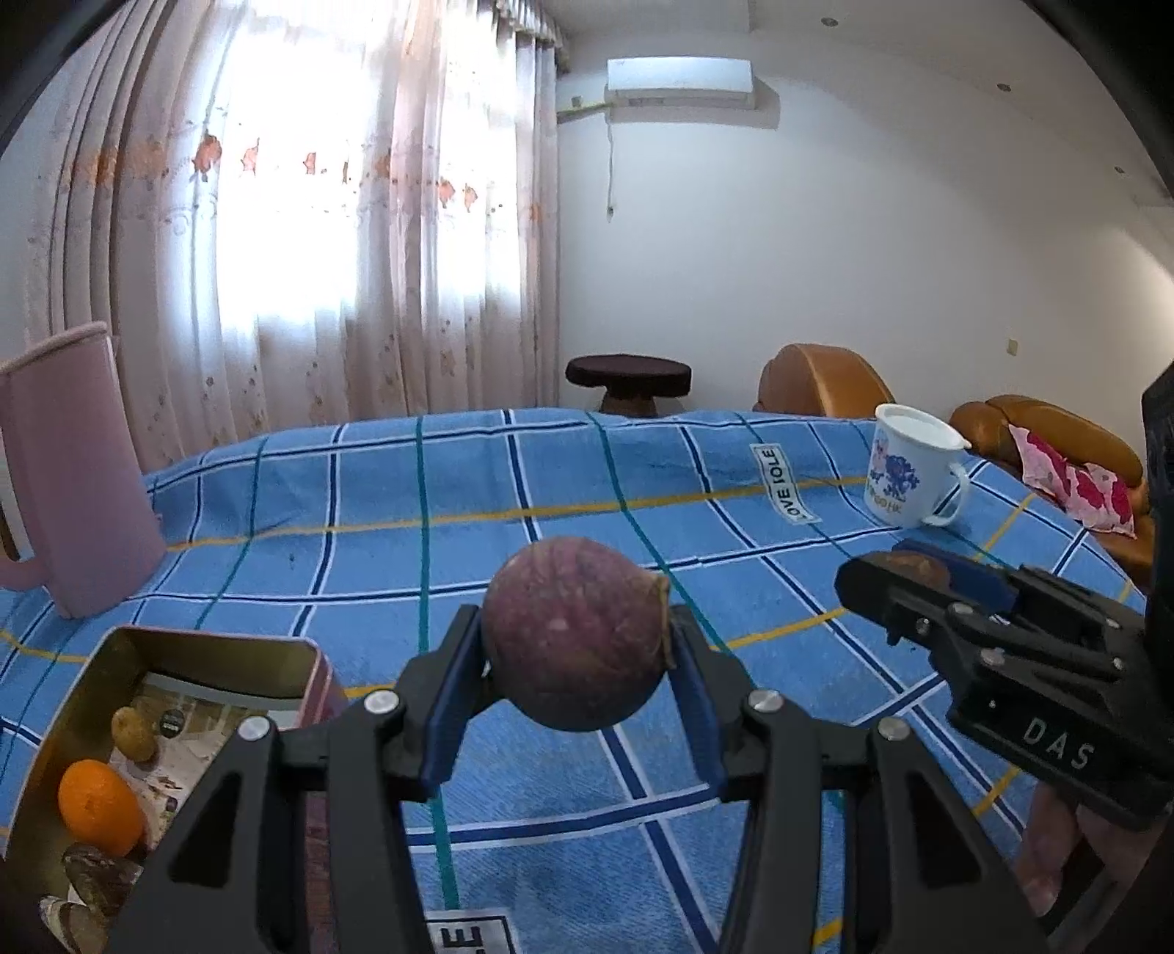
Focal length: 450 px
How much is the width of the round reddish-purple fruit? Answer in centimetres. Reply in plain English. The true width of the round reddish-purple fruit is 4.3 cm.
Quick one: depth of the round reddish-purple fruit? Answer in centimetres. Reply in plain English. The camera is separated from the round reddish-purple fruit by 9.2 cm.
